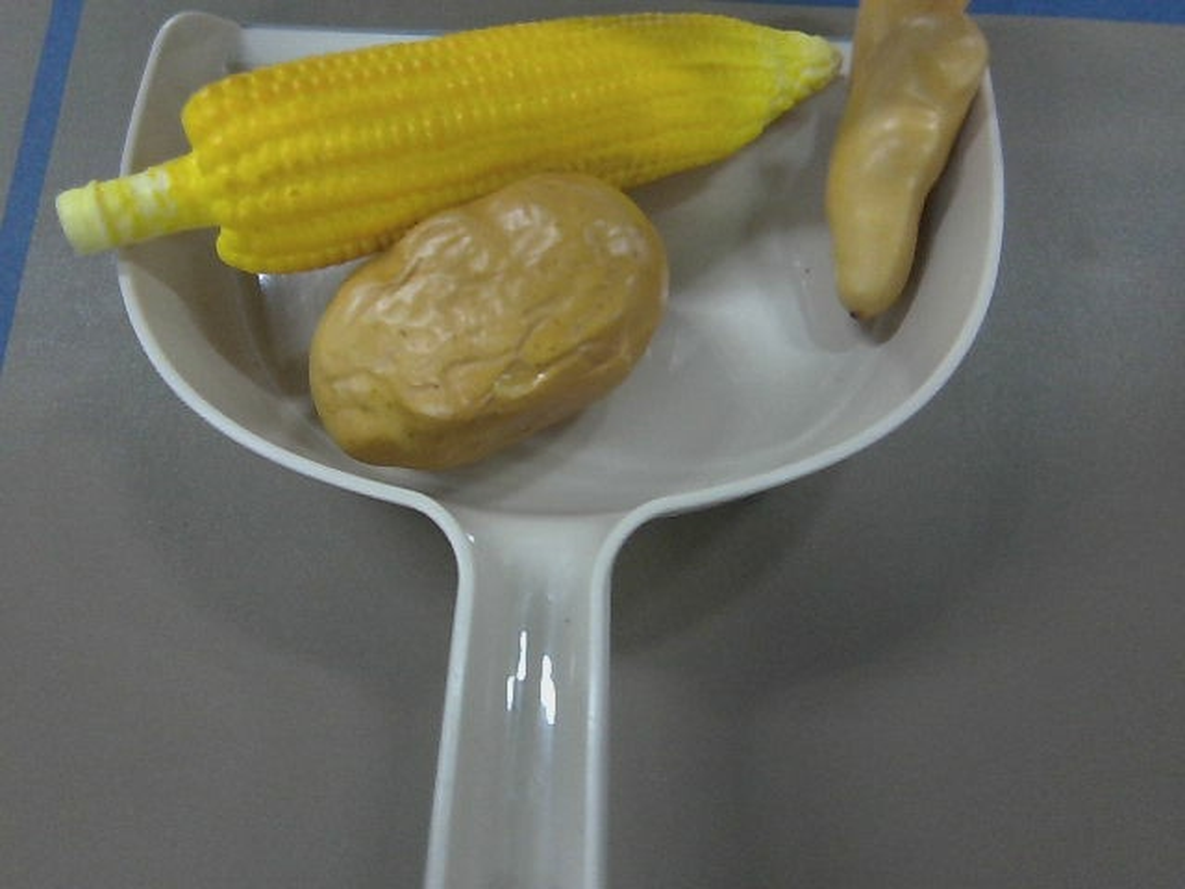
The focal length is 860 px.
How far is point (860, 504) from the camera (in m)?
0.240
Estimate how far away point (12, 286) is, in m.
0.256
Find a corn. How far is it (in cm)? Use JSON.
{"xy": [323, 152], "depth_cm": 19.4}
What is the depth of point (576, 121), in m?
0.214
